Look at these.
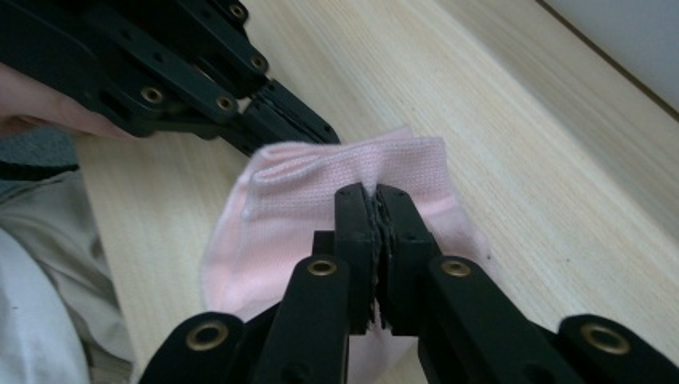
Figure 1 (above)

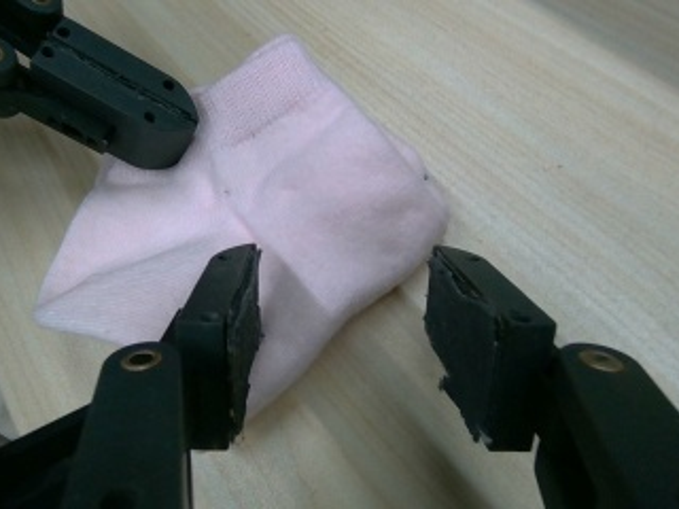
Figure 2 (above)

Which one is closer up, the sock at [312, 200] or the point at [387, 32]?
The sock at [312, 200].

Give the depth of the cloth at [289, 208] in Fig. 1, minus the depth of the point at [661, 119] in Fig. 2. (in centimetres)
-3.2 cm.

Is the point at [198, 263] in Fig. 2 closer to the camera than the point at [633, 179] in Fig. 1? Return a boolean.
True

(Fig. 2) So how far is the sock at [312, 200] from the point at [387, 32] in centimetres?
9.0 cm.

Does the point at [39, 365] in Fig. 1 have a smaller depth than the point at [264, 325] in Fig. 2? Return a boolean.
False

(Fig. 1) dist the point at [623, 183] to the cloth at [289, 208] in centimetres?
14.1 cm.

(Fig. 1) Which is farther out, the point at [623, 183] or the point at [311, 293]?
The point at [623, 183].

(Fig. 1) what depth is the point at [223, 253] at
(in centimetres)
10.4 cm.

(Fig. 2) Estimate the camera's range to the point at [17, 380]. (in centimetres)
12.8 cm.

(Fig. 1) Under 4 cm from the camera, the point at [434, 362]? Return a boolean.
False

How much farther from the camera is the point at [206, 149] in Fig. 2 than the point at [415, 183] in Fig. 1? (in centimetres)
2.4 cm.

